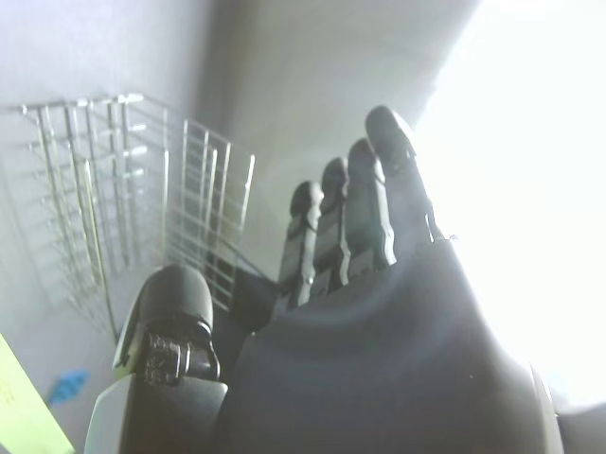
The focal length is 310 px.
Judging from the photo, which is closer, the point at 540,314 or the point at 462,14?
the point at 462,14

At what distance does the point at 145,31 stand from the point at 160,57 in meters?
0.031

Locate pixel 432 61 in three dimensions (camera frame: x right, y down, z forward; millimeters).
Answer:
(138, -216, 379)

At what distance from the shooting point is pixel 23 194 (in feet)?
0.901

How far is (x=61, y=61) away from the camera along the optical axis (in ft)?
0.818

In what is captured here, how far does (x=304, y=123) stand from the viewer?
45.3 centimetres

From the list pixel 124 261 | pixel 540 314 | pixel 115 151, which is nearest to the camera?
pixel 115 151

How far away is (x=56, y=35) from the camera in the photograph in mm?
237

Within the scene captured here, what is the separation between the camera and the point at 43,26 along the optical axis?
0.227 m

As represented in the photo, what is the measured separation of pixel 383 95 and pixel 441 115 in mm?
83

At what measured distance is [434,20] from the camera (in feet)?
1.173

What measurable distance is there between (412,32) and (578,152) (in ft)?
0.856

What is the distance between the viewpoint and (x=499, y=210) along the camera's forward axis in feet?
1.510

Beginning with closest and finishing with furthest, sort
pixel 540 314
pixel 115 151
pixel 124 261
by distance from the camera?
pixel 115 151, pixel 124 261, pixel 540 314

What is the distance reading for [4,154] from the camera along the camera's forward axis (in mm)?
246

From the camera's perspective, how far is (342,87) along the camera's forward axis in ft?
1.367

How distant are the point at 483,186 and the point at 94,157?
488 mm

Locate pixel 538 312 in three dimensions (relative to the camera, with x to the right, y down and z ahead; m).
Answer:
(0.399, 0.142, 0.559)

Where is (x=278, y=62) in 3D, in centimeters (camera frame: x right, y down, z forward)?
(-5.7, -23.6, 41.9)

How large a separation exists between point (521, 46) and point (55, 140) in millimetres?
496

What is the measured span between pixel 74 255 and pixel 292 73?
1.168 ft

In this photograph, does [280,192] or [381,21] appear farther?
[280,192]

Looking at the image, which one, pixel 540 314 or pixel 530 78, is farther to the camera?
pixel 540 314
